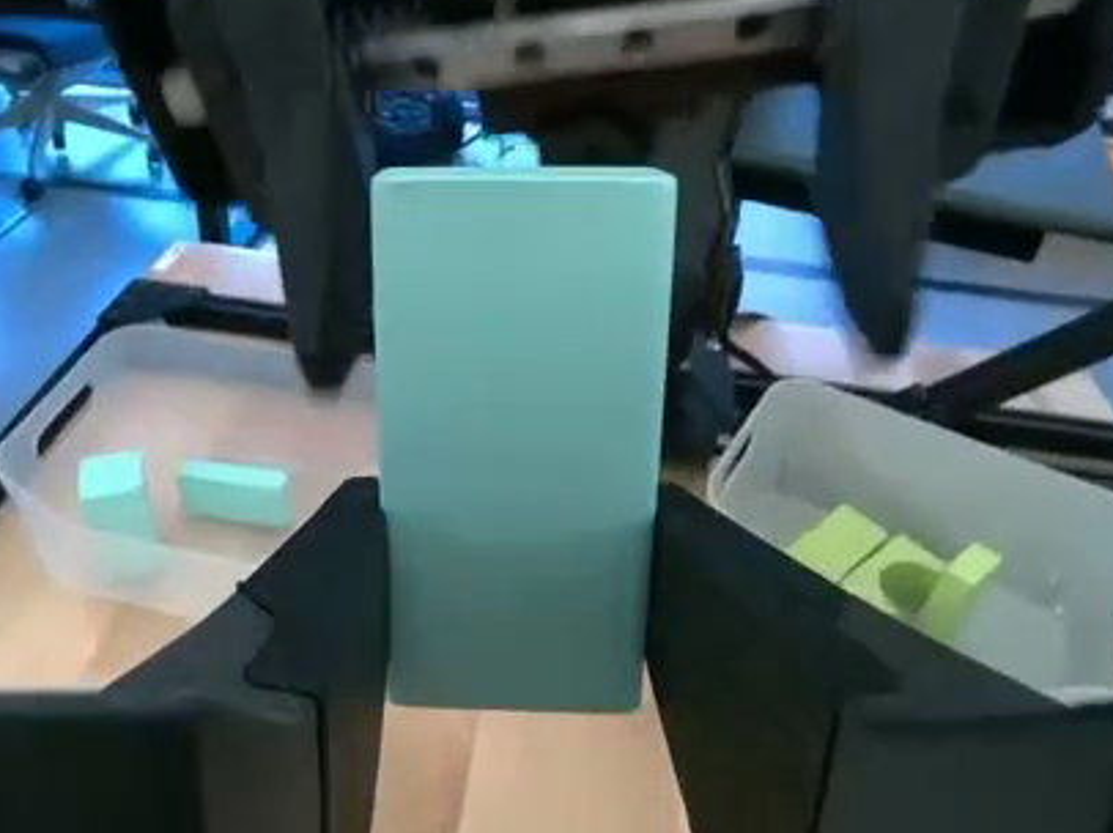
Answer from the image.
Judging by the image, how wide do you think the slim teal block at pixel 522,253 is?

approximately 2.9 cm

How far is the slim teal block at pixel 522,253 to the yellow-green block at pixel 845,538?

approximately 45.6 cm

